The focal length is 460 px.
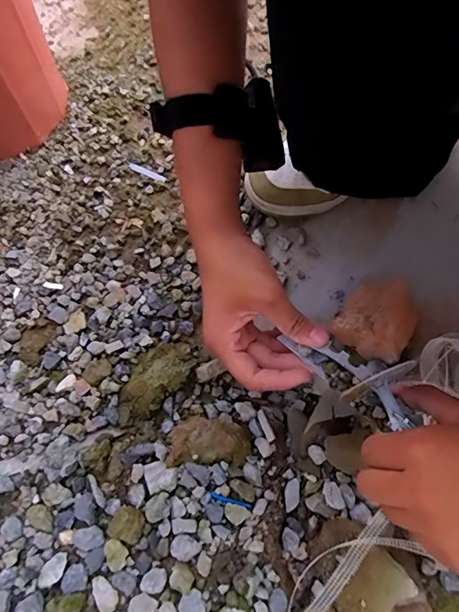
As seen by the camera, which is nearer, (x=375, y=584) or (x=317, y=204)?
(x=375, y=584)

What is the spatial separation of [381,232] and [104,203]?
1.059ft

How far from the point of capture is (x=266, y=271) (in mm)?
333

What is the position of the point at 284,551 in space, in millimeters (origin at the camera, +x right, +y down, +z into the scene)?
(44, 198, 372)

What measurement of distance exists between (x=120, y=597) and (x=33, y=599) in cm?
6.7

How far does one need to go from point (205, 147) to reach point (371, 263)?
0.823 ft

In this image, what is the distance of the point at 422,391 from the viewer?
0.308m

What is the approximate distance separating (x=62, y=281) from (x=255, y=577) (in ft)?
1.139

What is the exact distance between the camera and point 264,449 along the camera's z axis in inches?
15.66

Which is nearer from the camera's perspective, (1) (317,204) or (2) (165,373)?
(2) (165,373)

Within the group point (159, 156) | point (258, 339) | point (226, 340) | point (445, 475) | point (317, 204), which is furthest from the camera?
point (159, 156)

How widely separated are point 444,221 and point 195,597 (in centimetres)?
44.3

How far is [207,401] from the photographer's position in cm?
42.7

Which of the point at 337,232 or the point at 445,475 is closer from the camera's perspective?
the point at 445,475

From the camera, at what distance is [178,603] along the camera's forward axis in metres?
0.343

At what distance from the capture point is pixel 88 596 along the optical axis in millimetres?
346

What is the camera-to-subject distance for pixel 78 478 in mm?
393

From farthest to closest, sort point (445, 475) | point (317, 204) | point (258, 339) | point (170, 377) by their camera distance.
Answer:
point (317, 204) > point (170, 377) > point (258, 339) > point (445, 475)

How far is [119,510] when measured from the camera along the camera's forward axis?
375mm

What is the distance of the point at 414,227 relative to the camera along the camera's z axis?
0.512 meters

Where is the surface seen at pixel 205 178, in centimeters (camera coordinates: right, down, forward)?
(-1.7, -9.2, 33.2)

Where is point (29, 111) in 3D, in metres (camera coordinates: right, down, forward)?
(-0.240, -0.234, 0.552)

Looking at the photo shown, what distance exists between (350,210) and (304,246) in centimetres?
7.4
